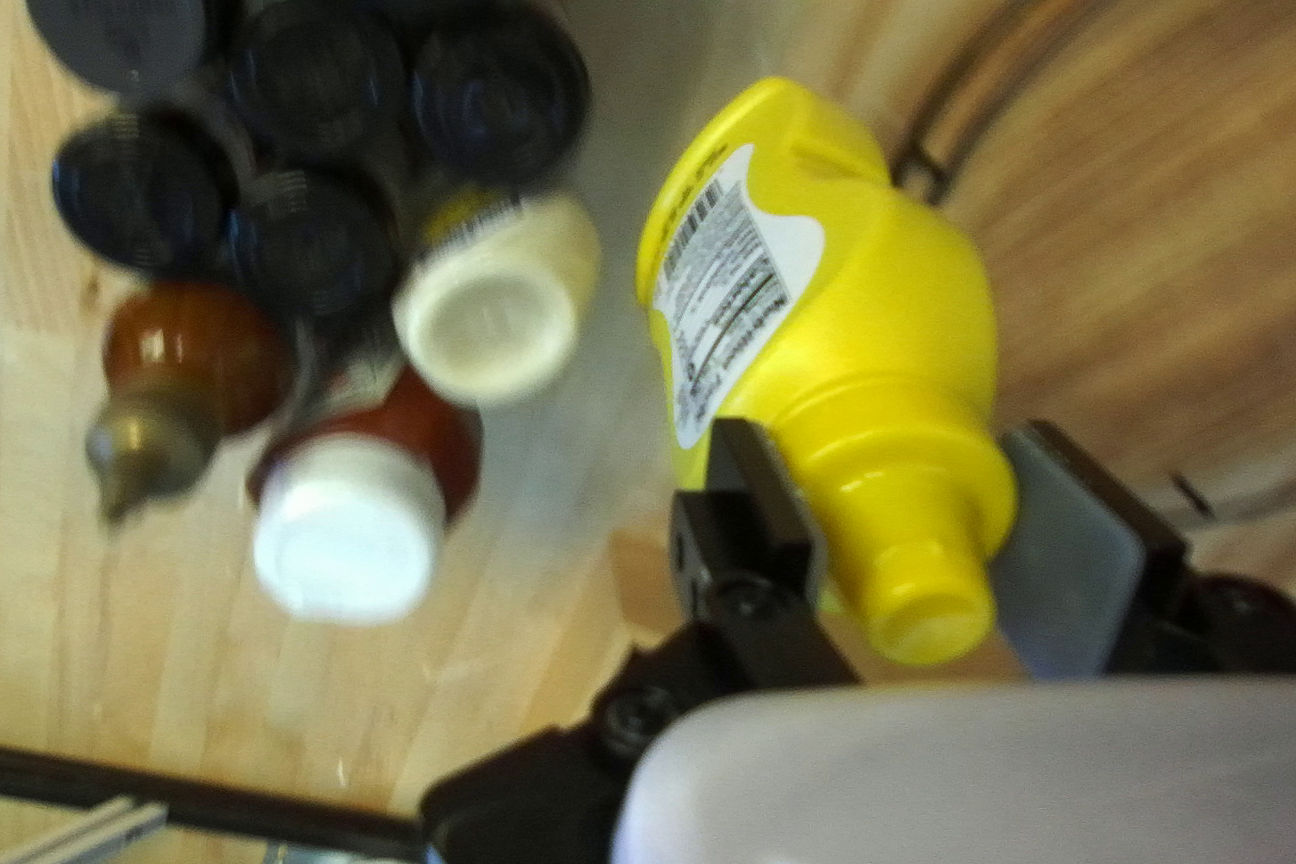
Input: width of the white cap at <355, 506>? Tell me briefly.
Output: Just about 50mm.
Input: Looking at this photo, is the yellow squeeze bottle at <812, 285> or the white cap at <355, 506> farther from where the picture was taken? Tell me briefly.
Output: The white cap, by depth.
